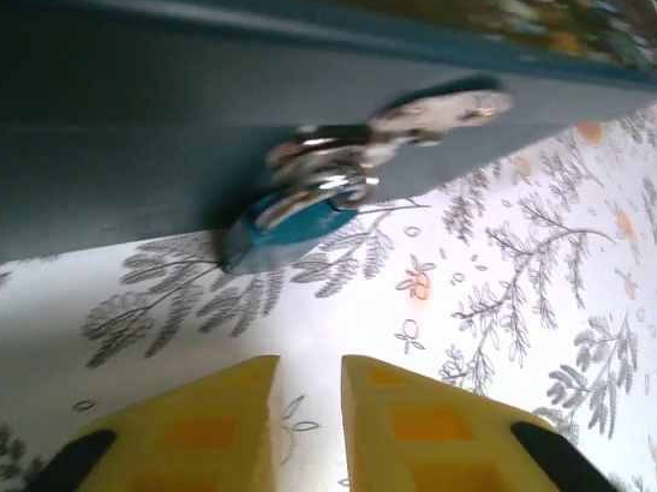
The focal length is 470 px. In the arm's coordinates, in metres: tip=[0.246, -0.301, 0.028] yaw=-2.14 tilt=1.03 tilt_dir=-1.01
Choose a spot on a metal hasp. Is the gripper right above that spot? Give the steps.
Metal hasp: at (431, 114)
Spot straight below the gripper: (274, 381)
Gap right in the picture ≈ -0.011 m, after correcting for the viewing angle (in raw pixels, the point is right of the landing spot)
Gap up in the picture ≈ 0.031 m
Picture right, in the arm's axes = (cos(yaw), sin(yaw)) = (cos(-2.14), sin(-2.14)) = (-0.539, -0.842)
Picture up, in the arm's axes = (-sin(yaw), cos(yaw)) = (0.842, -0.539)
Move = gap right × picture right + gap up × picture up = -0.011 × (-0.539, -0.842) + 0.031 × (0.842, -0.539) = (0.032, -0.007) m
Goal = tip + move = (0.246, -0.301) + (0.032, -0.007) = (0.278, -0.308) m
Length of the move = √(0.032² + (-0.007)²) = 0.033 m
Lined up (within 0.02 m)? 0.033 ≥ 0.02, so no
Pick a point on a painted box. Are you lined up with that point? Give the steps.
Painted box: at (96, 120)
Spot straight below the gripper: (274, 381)
Gap right in the picture ≈ -0.052 m
Gap up in the picture ≈ 0.019 m
Picture right, in the arm's axes = (cos(yaw), sin(yaw)) = (cos(-2.14), sin(-2.14)) = (-0.539, -0.842)
Picture up, in the arm's axes = (-sin(yaw), cos(yaw)) = (0.842, -0.539)
Move = gap right × picture right + gap up × picture up = -0.052 × (-0.539, -0.842) + 0.019 × (0.842, -0.539) = (0.044, 0.034) m
Goal = tip + move = (0.246, -0.301) + (0.044, 0.034) = (0.290, -0.267) m
Length of the move = √(0.044² + 0.034²) = 0.056 m
Lined up (within 0.02 m)? 0.056 ≥ 0.02, so no
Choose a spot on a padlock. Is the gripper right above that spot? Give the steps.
Padlock: at (285, 223)
Spot straight below the gripper: (274, 381)
Gap right in the picture ≈ -0.015 m, after correcting for the viewing angle (in raw pixels, the point is right of the landing spot)
Gap up in the picture ≈ 0.025 m
Picture right, in the arm's axes = (cos(yaw), sin(yaw)) = (cos(-2.14), sin(-2.14)) = (-0.539, -0.842)
Picture up, in the arm's axes = (-sin(yaw), cos(yaw)) = (0.842, -0.539)
Move = gap right × picture right + gap up × picture up = -0.015 × (-0.539, -0.842) + 0.025 × (0.842, -0.539) = (0.029, -0.001) m
Goal = tip + move = (0.246, -0.301) + (0.029, -0.001) = (0.275, -0.302) m
Length of the move = √(0.029² + (-0.001)²) = 0.029 m
Lined up (within 0.02 m)? 0.029 ≥ 0.02, so no
